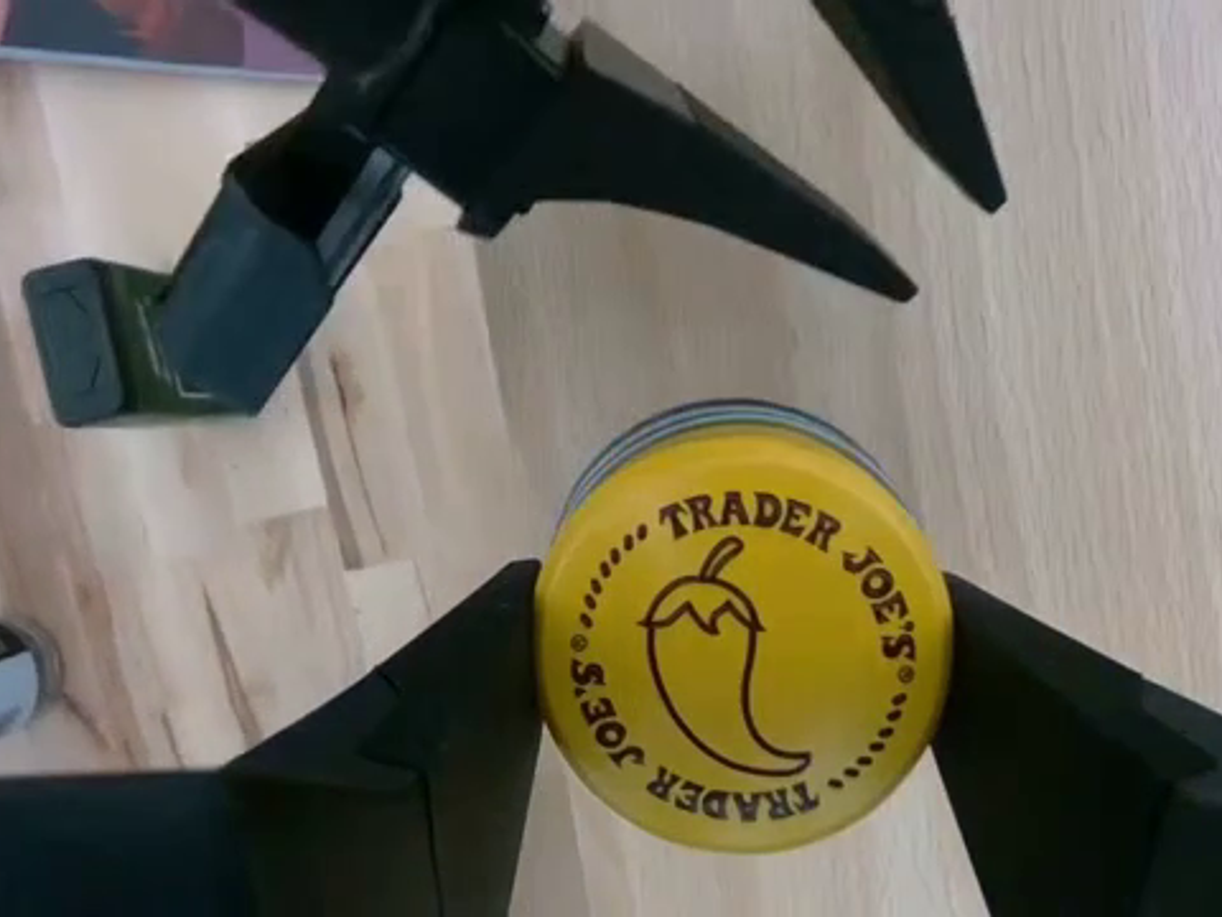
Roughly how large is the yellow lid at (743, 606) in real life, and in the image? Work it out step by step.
Actual span: about 4.9 cm
Edges: (743, 426), (743, 849)
Span in the image = 849 - 426 = 423 px
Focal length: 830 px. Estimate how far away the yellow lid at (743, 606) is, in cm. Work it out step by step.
Depth = focal length * actual span / span in the image = 830 * 4.9 / 423 = 9.6 cm
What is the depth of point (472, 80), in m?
0.11
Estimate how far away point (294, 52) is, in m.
0.35
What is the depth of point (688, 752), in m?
0.09
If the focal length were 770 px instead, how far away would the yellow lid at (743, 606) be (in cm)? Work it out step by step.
Depth = focal length * actual span / span in the image = 770 * 4.9 / 423 = 8.9 cm
